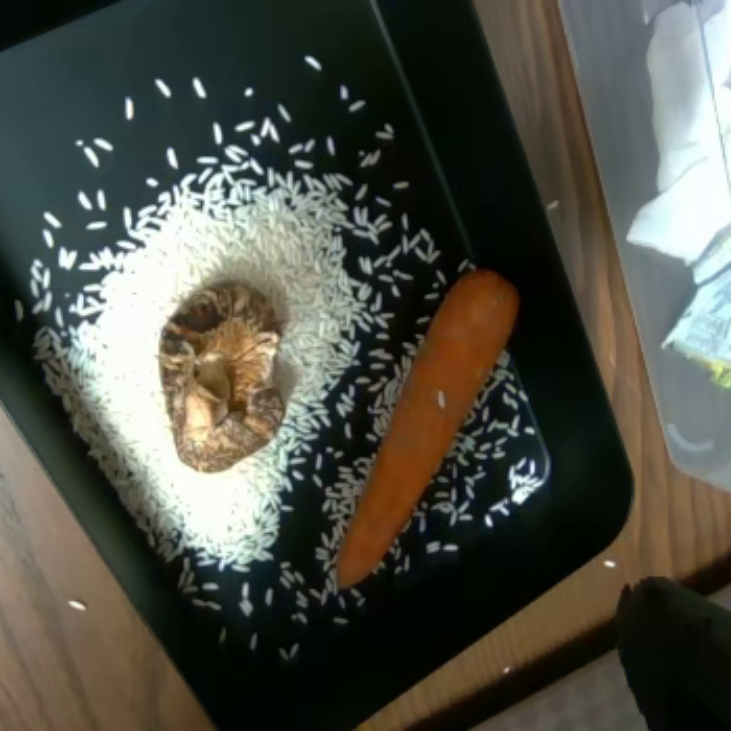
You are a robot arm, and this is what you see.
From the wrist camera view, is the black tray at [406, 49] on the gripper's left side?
No.

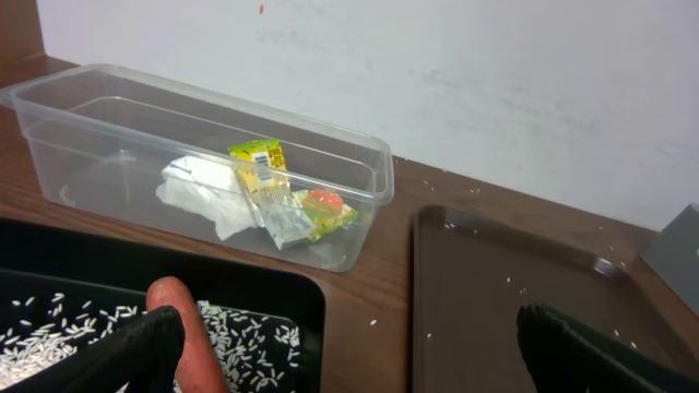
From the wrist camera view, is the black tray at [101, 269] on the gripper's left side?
Yes.

